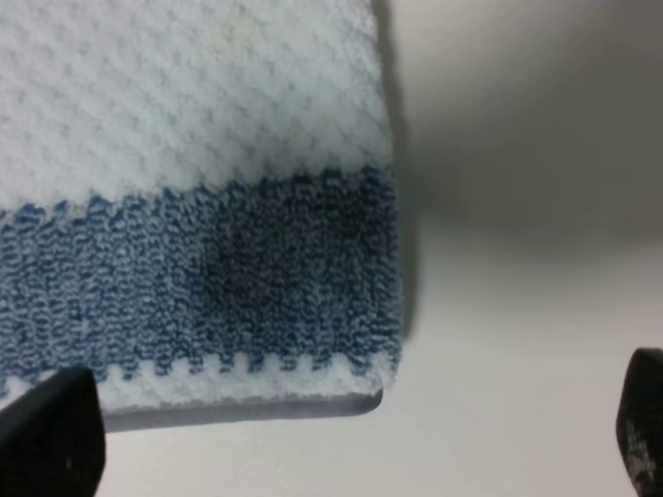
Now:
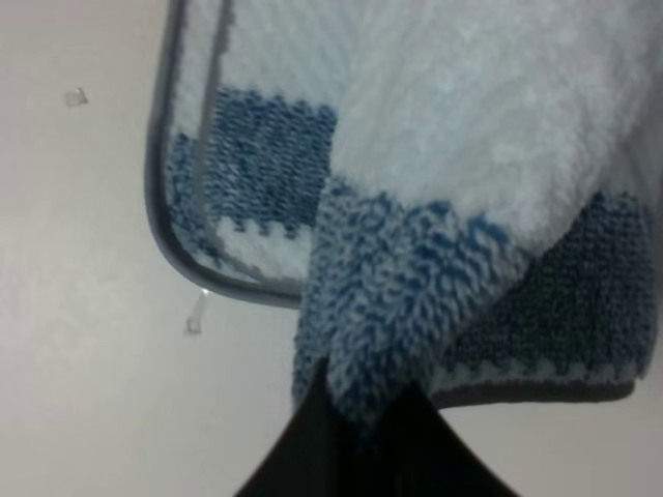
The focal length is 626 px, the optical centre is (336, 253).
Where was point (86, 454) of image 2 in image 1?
out of view
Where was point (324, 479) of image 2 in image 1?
on the gripper
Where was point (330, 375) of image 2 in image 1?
on the gripper
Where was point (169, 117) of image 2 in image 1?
out of view
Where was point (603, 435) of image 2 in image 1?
[454, 350]
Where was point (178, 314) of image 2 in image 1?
out of view
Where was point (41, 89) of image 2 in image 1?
out of view
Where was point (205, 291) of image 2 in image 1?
out of view
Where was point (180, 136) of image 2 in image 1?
out of view
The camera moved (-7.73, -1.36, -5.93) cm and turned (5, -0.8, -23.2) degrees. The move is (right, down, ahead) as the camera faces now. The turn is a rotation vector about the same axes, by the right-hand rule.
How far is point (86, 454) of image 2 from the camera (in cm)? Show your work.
Match in image 1: out of view, so can't triangulate
Estimated depth ≈ 22.6 cm
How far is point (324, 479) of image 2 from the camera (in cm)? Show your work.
Match in image 1: it moves with the camera, so can't triangulate
Estimated depth ≈ 8.3 cm
